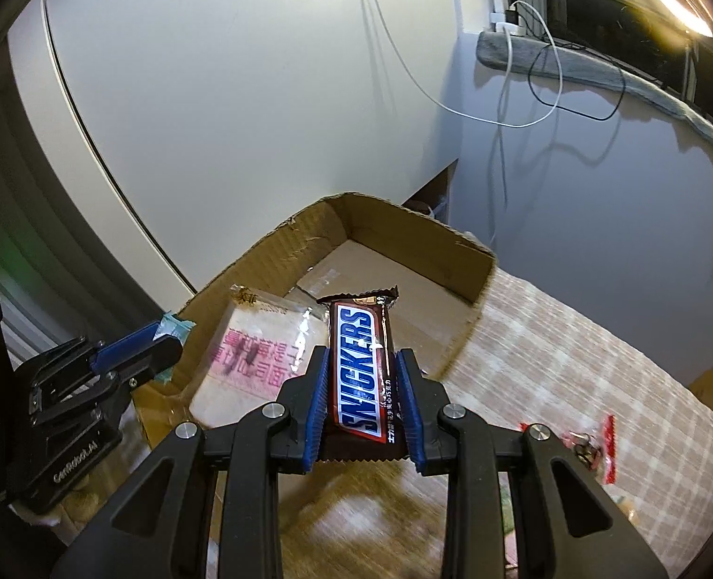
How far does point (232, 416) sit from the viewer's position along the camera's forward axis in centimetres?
16.3

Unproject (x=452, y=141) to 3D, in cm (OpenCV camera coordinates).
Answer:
(21.5, -33.2, 56.4)

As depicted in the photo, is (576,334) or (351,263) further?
(351,263)

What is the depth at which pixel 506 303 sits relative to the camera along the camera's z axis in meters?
0.230

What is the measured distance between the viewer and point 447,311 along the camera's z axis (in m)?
0.232

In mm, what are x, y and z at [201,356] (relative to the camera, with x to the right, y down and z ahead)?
(-137, 60, 226)

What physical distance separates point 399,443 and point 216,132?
0.292 m

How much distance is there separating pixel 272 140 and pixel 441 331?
0.262 m

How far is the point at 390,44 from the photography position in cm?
30.7

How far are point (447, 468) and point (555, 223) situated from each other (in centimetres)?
67.5

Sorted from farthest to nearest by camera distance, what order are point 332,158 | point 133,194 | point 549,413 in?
1. point 332,158
2. point 133,194
3. point 549,413

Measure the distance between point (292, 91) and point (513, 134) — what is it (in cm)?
47.2

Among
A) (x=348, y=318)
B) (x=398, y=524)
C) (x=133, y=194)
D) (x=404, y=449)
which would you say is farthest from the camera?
(x=133, y=194)

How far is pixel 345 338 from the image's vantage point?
0.383ft

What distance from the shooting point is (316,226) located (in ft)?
0.889

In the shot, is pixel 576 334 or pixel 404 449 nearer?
pixel 404 449

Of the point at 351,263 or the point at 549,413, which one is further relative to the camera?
the point at 351,263

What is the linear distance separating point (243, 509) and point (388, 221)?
0.785 ft

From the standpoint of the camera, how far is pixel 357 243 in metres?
0.298

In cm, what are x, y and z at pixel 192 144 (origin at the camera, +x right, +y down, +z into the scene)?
(-15.6, -13.6, 21.6)

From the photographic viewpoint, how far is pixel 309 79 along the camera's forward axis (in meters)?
0.265

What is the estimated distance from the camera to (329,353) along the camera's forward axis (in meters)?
0.115

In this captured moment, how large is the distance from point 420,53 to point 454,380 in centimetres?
48.8
